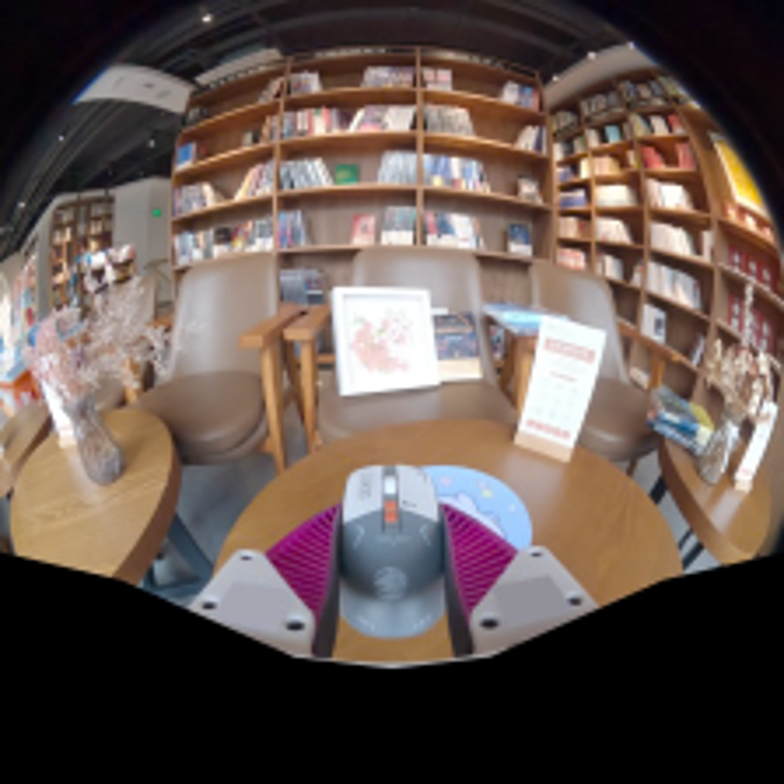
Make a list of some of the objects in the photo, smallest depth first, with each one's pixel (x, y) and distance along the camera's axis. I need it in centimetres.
- round wooden side table: [586, 512]; 33.0 cm
- blue round mouse pad: [477, 495]; 37.6 cm
- brown leather chair: [614, 428]; 67.6 cm
- book: [523, 320]; 71.2 cm
- brown leather chair: [222, 400]; 78.0 cm
- white framed picture: [383, 334]; 83.7 cm
- book: [456, 344]; 92.7 cm
- brown leather chair: [449, 274]; 96.8 cm
- book: [344, 173]; 158.5 cm
- book: [519, 236]; 171.5 cm
- book: [362, 232]; 179.6 cm

